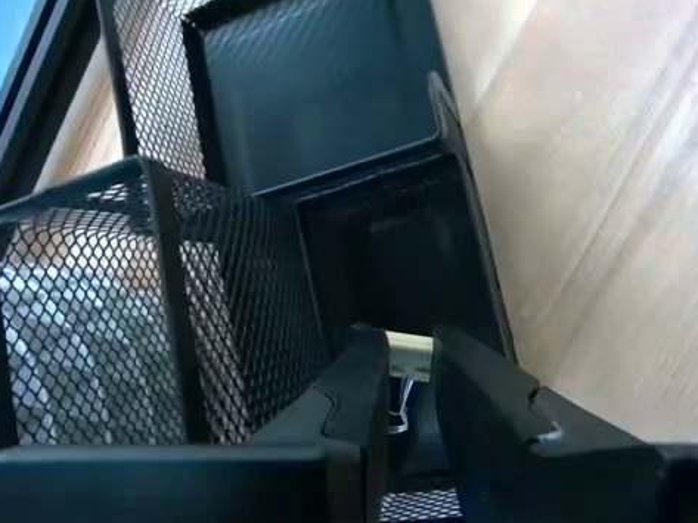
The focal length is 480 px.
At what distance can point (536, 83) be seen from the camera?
0.527 feet

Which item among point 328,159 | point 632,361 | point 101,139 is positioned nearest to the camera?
point 632,361

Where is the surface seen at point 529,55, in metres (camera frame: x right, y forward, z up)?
(0.062, 0.162, 0.071)

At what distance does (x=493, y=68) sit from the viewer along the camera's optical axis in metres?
0.166

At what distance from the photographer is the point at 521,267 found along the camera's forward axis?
0.525ft

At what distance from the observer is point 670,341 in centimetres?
14.2

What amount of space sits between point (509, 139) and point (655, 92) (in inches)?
1.84

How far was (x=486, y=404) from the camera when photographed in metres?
0.070

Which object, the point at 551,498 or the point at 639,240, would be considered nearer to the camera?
the point at 551,498

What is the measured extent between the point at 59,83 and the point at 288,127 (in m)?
0.133

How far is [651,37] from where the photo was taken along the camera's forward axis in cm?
14.8

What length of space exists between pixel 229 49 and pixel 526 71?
123 millimetres

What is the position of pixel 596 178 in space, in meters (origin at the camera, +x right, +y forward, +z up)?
(0.081, 0.152, 0.027)

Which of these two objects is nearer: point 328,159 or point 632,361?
point 632,361

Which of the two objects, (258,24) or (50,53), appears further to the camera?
(50,53)

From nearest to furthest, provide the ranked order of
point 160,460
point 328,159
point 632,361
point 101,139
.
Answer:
1. point 160,460
2. point 632,361
3. point 328,159
4. point 101,139

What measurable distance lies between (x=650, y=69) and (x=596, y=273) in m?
0.067

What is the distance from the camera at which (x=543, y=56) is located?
6.29 inches

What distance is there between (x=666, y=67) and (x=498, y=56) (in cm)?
5.3

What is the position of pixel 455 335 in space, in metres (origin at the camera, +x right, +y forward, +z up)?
(0.022, 0.098, -0.015)

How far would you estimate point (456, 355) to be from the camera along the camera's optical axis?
0.087 m

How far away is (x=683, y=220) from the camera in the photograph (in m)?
0.142

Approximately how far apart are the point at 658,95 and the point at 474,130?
0.192 feet
